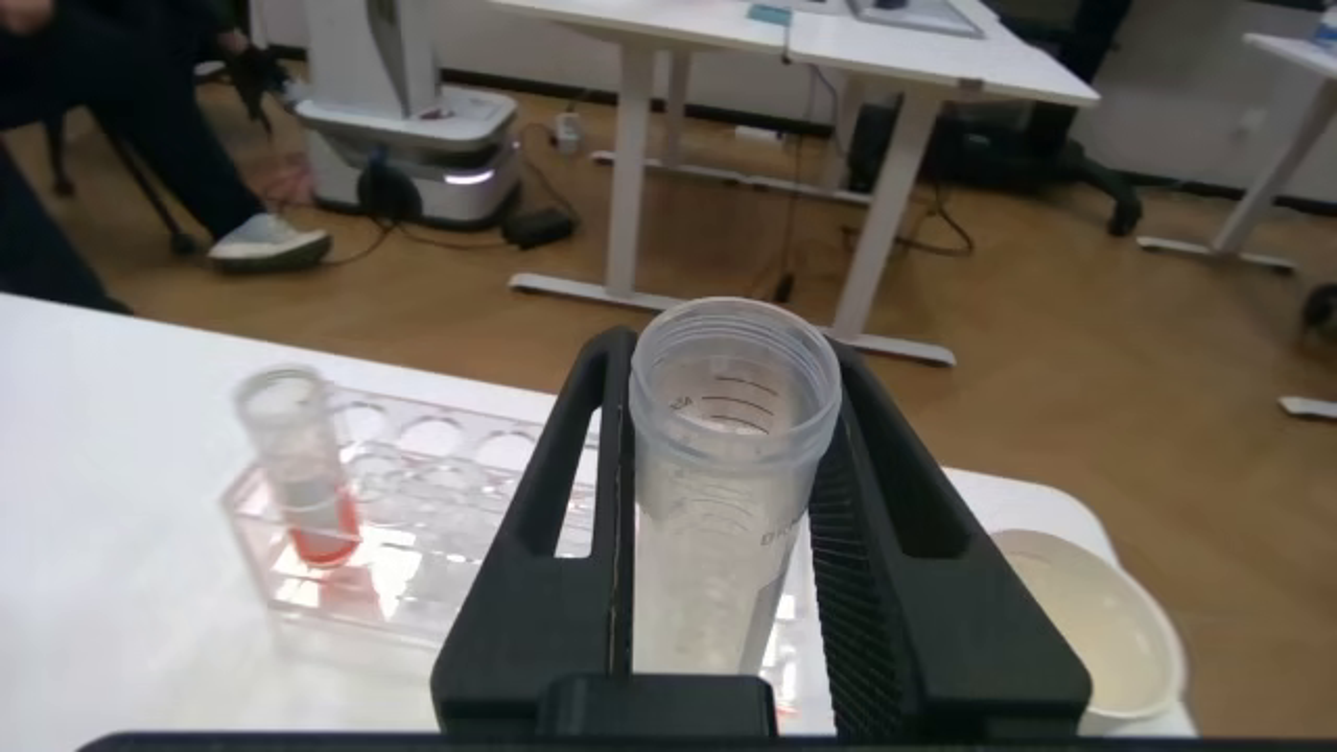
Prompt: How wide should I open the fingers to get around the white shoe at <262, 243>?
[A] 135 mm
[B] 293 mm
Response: [A] 135 mm

